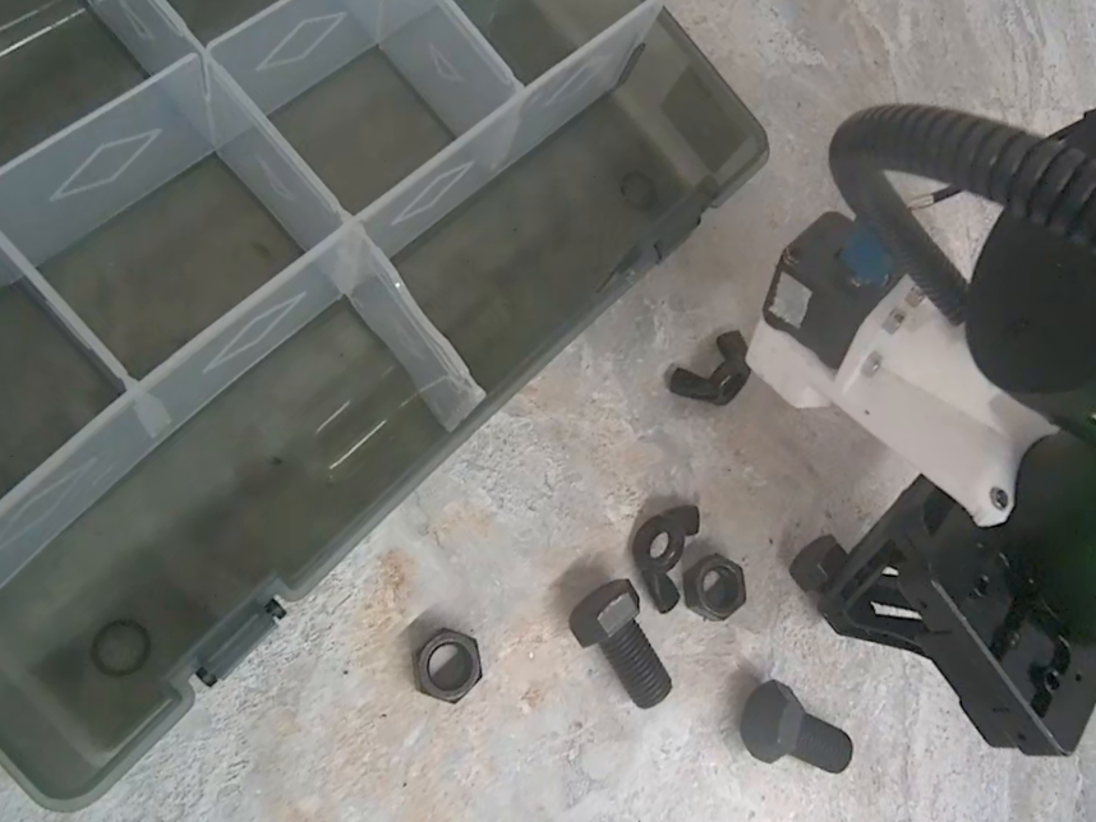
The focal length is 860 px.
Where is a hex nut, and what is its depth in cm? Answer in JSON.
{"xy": [450, 654], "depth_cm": 29.1}
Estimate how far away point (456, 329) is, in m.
0.315
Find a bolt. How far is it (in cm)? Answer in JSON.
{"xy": [782, 729], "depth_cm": 30.4}
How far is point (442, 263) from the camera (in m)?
0.319
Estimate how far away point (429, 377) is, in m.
0.282
